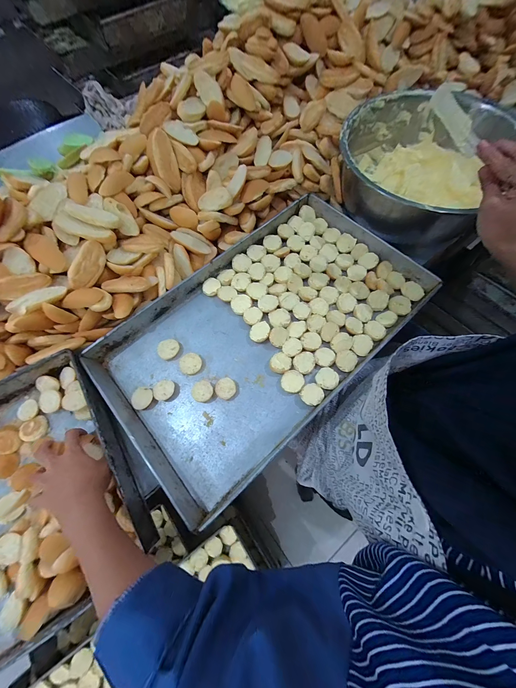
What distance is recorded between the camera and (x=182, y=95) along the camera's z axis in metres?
0.498

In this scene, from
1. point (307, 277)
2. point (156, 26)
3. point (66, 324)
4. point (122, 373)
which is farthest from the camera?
point (156, 26)

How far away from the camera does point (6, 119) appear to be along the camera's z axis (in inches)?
41.18

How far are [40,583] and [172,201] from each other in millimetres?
681

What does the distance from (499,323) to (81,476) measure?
3.379ft

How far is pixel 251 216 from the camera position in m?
0.517

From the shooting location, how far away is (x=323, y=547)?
874 mm

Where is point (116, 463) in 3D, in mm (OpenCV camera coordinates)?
(-225, 189, 365)

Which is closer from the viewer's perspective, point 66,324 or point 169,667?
point 169,667

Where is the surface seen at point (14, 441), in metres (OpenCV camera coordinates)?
(-0.424, 0.170, 0.400)

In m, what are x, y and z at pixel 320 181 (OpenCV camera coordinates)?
(0.152, -0.393, 0.557)

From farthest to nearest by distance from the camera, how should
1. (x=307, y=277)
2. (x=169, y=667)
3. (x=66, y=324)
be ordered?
(x=307, y=277) → (x=66, y=324) → (x=169, y=667)

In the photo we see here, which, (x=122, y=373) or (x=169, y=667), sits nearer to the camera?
(x=169, y=667)

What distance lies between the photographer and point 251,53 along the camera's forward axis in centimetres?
51.5

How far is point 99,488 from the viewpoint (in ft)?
1.007

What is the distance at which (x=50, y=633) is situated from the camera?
10.97 inches

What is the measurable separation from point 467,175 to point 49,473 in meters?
1.014

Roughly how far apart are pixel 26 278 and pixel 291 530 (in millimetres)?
1081

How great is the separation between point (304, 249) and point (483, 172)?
0.296m

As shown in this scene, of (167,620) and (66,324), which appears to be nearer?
(167,620)

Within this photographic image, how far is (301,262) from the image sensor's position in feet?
1.722

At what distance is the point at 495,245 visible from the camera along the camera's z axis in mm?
330

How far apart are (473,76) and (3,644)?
157.5 cm
